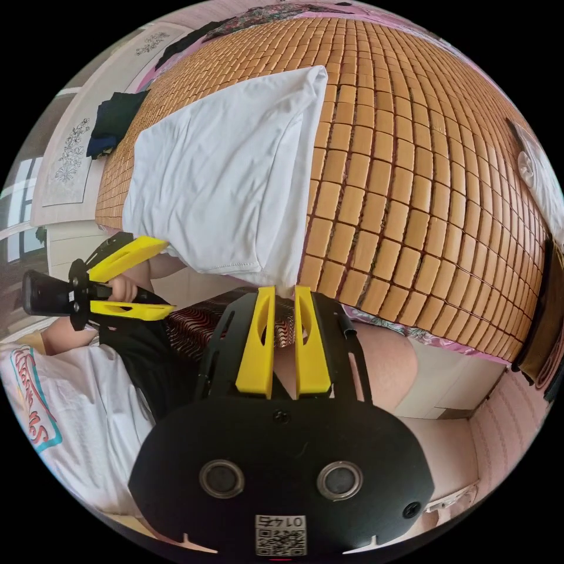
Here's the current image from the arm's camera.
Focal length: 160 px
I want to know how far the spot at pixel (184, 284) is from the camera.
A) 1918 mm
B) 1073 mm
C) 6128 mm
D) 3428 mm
B)
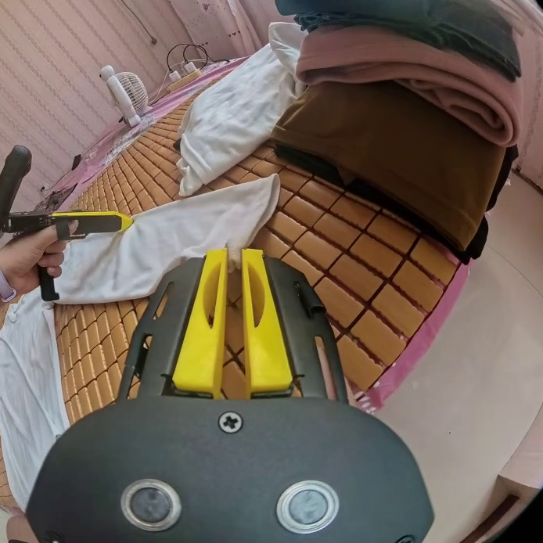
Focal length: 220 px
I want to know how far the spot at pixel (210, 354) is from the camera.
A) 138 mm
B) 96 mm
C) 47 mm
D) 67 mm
D)
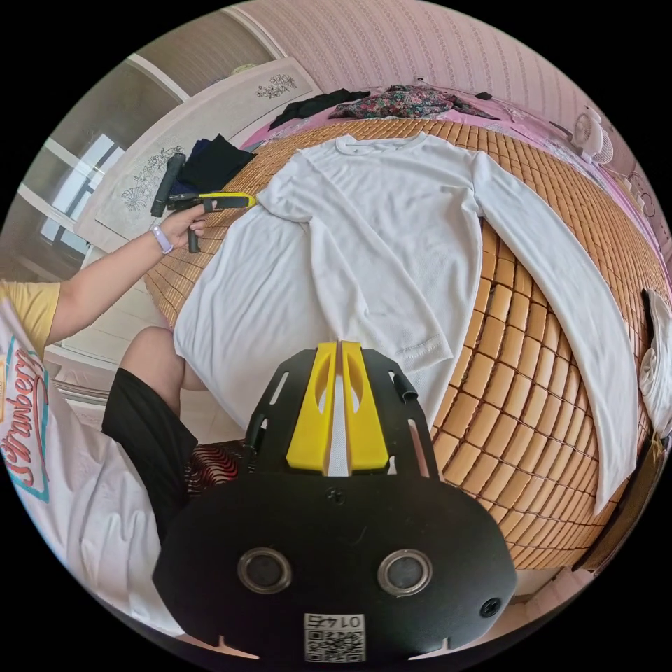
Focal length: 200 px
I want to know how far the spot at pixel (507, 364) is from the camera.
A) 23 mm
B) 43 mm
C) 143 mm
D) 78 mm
C)
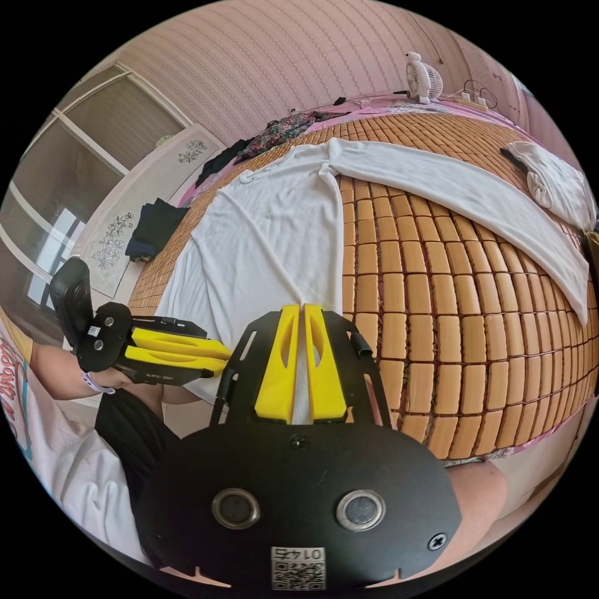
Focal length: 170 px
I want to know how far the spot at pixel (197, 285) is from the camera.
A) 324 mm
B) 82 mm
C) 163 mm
A)
